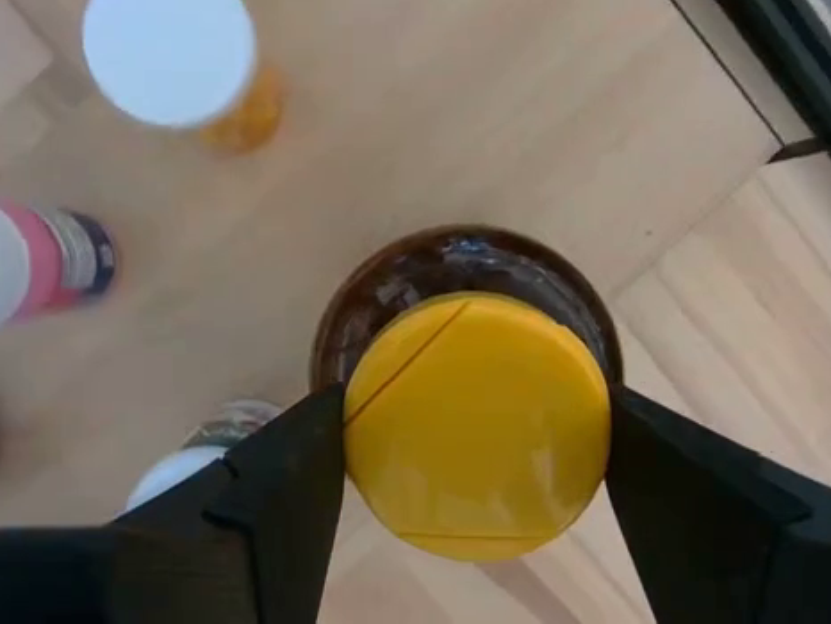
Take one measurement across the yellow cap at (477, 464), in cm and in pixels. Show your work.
Physical span ~ 4.6 cm
Edge pixels: (477, 295), (477, 558)
Span in pixels = 558 - 295 = 263 px
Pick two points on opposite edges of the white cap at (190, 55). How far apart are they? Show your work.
Physical span ~ 4.5 cm
Edge pixels: (86, 55), (255, 55)
Span in pixels = 255 - 86 = 169 px
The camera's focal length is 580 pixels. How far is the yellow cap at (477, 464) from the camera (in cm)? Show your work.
Depth = focal length * physical span / span in pixels = 580 * 4.6 / 263 = 10.1 cm
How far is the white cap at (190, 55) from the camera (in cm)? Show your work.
Depth = focal length * physical span / span in pixels = 580 * 4.5 / 169 = 15.4 cm
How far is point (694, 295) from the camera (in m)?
0.288
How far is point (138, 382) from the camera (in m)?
0.229
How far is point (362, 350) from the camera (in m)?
0.128
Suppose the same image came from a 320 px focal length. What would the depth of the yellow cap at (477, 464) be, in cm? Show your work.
Depth = focal length * physical span / span in pixels = 320 * 4.6 / 263 = 5.6 cm
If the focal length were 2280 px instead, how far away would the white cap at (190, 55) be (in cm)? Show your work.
Depth = focal length * physical span / span in pixels = 2280 * 4.5 / 169 = 60.7 cm
